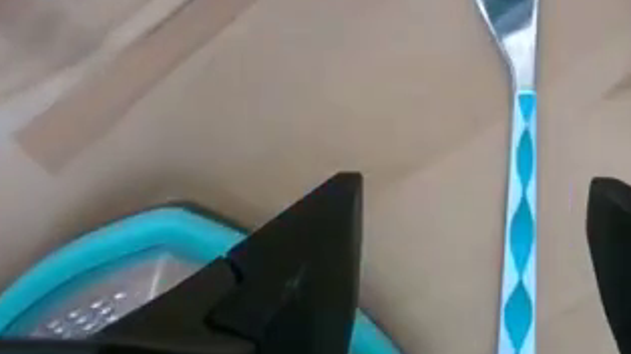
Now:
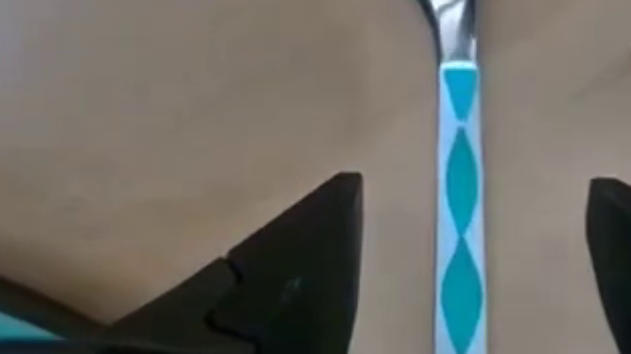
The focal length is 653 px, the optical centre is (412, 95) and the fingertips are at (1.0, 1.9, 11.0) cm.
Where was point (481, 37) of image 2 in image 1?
[537, 77]
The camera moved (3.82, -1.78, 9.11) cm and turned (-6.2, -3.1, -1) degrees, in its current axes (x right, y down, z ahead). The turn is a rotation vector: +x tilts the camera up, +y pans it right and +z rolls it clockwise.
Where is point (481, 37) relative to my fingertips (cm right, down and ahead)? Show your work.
In image 1: (537, 77)
Lens distortion: small
Without the rotation = (537, 77) rotated by (6.2, 3.1, 1) degrees = (576, 8)
Parallax in x = 576 - 481 = 95 px
Pixels from centre = 576 - 412 = 164 px
Depth = (focal length * move right - pixels from centre * move ahead) / parallax = (653 * 3.82 - 164 * 9.11) / 95 = (2494.46 - 1494.04) / 95 = 1000.42 / 95 = 10.5 cm
Right of the camera = (x - centre x) * depth / focal length = (481 - 412) * 10.5 / 653 = 1.1 cm
Down from the camera = (y - centre y) * depth / focal length = (37 - 95) * 10.5 / 653 = -0.9 cm
From the fingertips = (right, down, depth) - fingertips = (1.1, -0.9, 10.5) - (1.0, 1.9, 11.0) = (0.1, -2.8, -0.5) cm
Is that point where the fingertips would close? no
